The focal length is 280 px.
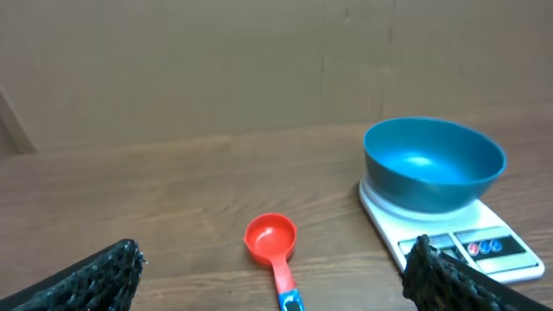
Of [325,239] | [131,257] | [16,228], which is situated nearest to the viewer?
[131,257]

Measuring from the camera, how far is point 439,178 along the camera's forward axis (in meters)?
0.404

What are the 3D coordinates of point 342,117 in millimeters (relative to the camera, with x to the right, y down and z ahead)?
(154, -91, 668)

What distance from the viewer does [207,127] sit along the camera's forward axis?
0.645 m

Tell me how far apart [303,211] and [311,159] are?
0.469ft

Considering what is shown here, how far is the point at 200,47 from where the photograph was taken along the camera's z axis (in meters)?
0.556

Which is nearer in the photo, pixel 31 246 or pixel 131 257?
pixel 131 257

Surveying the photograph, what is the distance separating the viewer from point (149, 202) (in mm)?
461

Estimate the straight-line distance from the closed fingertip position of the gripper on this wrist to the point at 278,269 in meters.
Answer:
0.239

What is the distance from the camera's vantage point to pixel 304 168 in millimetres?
518

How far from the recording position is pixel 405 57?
611 mm

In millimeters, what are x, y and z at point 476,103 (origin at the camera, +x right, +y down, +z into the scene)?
(491, -131, 687)

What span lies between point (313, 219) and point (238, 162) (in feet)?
0.678

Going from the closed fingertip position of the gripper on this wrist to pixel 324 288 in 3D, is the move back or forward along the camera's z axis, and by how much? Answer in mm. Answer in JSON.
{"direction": "forward", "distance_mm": 220}

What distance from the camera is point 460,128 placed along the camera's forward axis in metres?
0.402

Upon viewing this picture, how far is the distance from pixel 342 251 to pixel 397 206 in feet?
0.304

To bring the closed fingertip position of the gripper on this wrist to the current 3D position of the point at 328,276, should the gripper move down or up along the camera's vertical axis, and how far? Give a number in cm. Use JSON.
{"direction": "down", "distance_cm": 10.7}

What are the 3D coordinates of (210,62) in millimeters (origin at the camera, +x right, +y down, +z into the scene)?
(-138, -191, 573)

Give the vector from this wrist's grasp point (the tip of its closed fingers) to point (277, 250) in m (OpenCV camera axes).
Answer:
(0.001, 0.084, 0.256)

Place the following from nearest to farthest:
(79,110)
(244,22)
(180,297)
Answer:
(180,297)
(244,22)
(79,110)

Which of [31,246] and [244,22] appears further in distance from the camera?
[244,22]

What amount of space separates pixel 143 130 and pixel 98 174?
139 millimetres

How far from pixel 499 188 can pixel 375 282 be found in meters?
0.285

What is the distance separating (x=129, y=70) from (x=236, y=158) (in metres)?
0.281

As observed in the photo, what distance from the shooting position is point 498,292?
0.061m

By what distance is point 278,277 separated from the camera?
0.307 meters

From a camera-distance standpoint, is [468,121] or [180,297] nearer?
[180,297]
